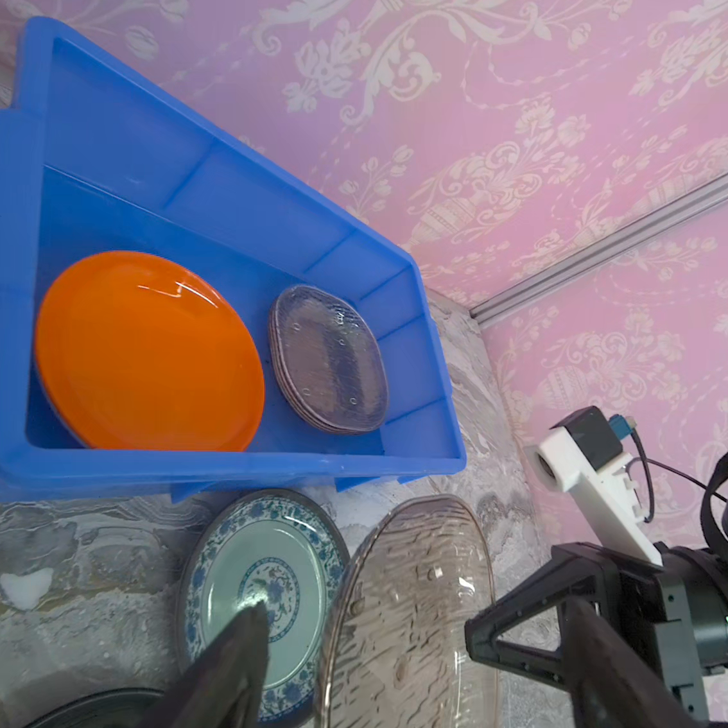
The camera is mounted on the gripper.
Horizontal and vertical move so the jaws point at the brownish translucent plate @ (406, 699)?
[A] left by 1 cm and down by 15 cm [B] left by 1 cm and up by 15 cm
[A]
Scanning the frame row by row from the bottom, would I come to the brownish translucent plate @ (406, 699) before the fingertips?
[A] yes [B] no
[A]
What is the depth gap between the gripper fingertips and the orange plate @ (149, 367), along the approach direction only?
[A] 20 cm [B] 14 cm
[A]
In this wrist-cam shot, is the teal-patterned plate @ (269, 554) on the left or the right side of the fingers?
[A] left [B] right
[A]
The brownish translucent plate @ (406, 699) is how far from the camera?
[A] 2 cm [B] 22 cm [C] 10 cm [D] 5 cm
[B]
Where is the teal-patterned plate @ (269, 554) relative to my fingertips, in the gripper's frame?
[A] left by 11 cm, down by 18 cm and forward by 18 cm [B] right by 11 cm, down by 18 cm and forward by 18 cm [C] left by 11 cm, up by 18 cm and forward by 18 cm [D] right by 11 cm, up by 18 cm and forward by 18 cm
[A]
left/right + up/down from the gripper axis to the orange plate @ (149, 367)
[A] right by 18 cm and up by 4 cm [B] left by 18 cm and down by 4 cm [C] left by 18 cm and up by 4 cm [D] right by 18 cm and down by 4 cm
[B]
